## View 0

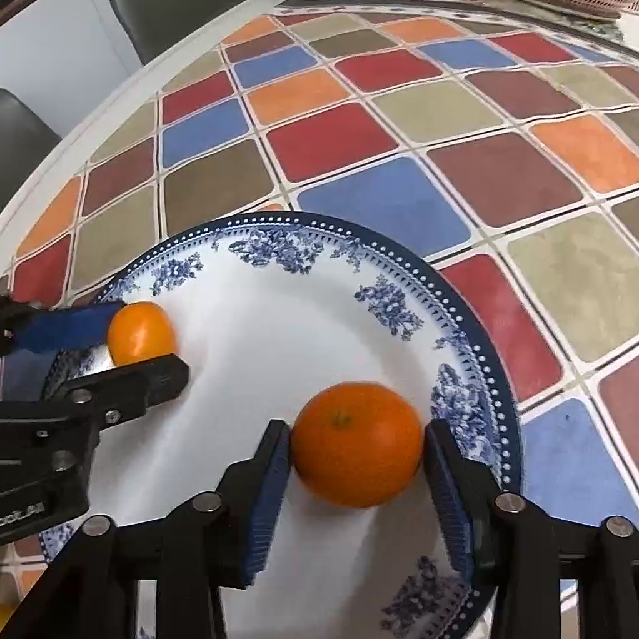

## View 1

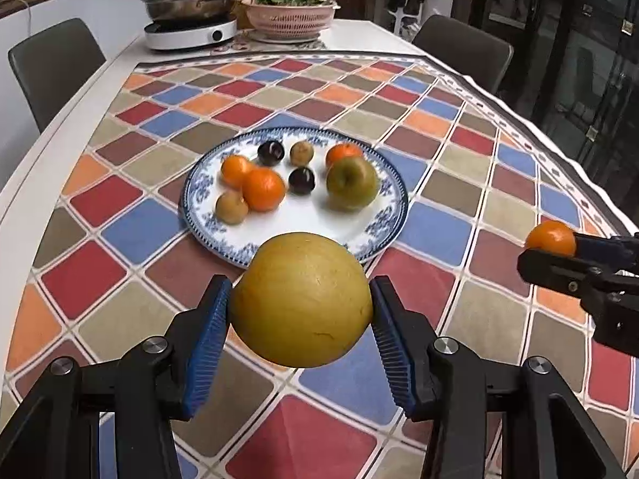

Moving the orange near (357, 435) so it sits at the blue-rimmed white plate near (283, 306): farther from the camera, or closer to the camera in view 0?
farther
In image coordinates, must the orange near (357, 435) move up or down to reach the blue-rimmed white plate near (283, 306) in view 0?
up
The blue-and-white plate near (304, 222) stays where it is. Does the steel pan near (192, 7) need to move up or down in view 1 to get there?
down
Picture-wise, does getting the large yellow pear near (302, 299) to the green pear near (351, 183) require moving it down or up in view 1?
up
